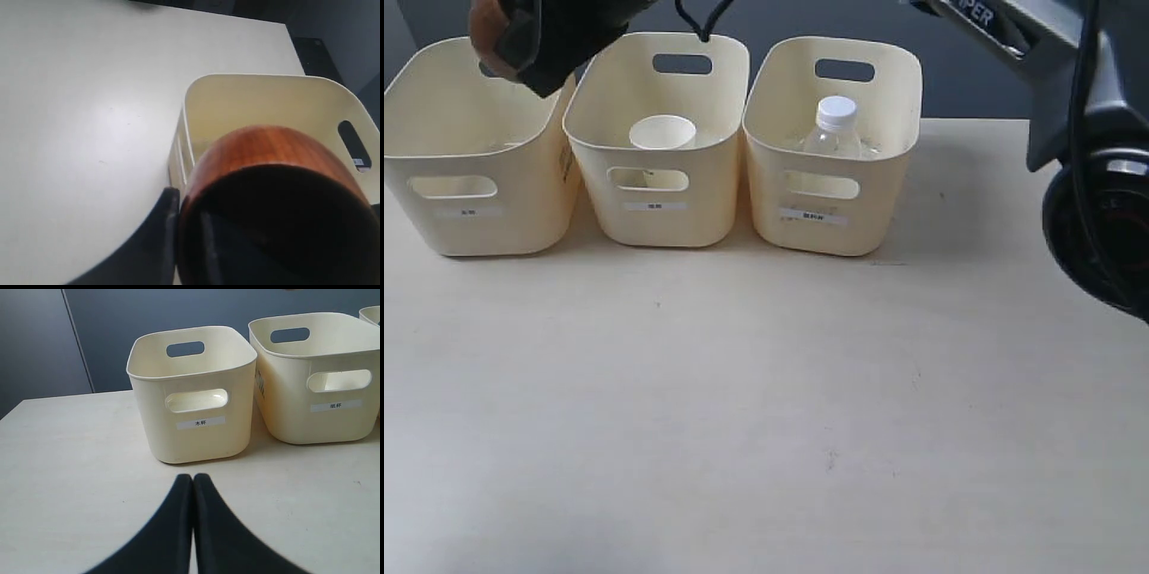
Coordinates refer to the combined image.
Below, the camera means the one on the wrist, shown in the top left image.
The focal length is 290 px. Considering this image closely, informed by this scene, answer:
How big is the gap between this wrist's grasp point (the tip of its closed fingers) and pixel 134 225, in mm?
274

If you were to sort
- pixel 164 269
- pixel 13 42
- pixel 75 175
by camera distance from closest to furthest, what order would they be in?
pixel 164 269 → pixel 75 175 → pixel 13 42

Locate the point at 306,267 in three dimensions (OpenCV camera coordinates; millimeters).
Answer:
(50, 58, 125)

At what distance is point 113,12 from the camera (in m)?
0.596

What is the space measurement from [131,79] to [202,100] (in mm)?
182

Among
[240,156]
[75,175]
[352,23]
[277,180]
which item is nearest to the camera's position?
[240,156]

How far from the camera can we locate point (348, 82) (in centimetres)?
95.5

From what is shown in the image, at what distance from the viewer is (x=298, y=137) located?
0.110m

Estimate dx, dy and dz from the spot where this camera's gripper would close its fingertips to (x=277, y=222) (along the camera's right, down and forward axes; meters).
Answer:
(0.041, 0.010, 0.013)

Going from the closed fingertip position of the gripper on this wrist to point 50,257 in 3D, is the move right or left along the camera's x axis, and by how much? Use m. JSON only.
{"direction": "left", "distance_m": 0.155}

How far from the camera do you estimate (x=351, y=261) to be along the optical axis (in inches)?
4.27

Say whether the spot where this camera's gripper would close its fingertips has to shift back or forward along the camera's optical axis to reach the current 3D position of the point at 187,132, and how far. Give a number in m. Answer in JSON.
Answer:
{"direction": "forward", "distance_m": 0.173}

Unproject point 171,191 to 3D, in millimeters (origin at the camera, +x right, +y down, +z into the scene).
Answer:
(-7, 23, 111)

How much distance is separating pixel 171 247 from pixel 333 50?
1.140 meters

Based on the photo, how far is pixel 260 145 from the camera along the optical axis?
4.05 inches

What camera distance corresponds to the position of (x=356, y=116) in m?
0.386

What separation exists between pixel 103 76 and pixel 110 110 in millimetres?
73

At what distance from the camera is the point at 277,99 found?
407 mm

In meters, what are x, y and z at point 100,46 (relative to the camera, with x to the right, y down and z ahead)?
(-0.161, -0.152, 0.534)

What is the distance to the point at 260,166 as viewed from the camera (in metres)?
0.091

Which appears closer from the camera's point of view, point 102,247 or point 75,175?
point 102,247

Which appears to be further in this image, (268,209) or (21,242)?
(21,242)

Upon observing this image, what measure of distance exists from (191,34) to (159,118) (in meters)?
0.230

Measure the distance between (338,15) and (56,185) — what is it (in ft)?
3.517

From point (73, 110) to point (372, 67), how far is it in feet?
2.732

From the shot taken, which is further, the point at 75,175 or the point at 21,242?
the point at 75,175

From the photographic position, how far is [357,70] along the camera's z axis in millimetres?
917
